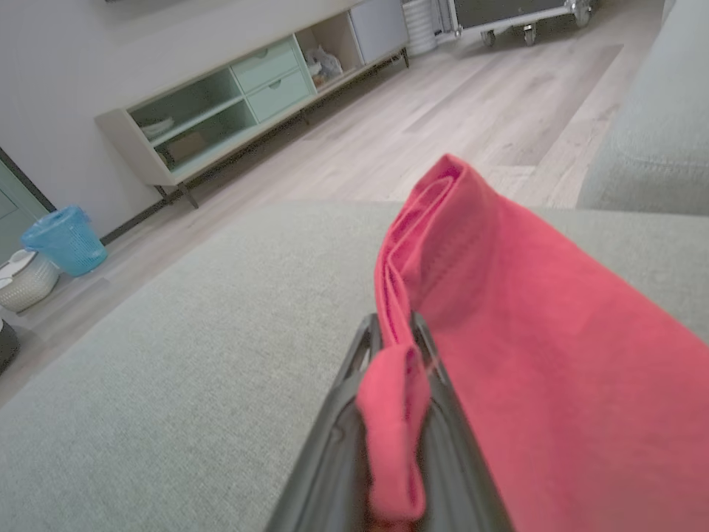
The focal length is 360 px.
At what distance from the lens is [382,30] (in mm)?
2487

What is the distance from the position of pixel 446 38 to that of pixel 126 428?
143.97 inches

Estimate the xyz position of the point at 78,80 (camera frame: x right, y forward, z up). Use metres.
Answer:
(-1.261, 1.797, 0.846)

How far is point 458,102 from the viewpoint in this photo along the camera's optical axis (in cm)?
176.4

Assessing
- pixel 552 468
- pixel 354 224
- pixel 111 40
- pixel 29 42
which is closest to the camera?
pixel 552 468

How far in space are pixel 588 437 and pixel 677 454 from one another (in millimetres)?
28

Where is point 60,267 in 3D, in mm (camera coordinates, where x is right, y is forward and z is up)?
(-1365, 1784, -11)

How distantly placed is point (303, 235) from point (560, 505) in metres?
0.333

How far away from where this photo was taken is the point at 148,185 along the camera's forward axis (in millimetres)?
2051

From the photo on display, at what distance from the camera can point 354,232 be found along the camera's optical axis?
1.193ft

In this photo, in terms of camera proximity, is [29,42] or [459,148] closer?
[459,148]

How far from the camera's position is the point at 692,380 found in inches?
4.73

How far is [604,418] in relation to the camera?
0.123m

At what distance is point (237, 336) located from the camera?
0.284 metres

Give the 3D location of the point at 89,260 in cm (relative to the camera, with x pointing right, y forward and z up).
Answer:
(-122.3, 178.0, 2.2)

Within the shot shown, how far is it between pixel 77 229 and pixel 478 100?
1917 mm

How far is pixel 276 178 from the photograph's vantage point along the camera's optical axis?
181.1 centimetres

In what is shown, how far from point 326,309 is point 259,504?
131 millimetres

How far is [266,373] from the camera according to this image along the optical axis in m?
0.238

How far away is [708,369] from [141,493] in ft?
0.931

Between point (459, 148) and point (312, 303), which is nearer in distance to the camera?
point (312, 303)

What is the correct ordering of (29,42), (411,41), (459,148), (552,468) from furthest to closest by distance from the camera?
(411,41) > (29,42) > (459,148) > (552,468)
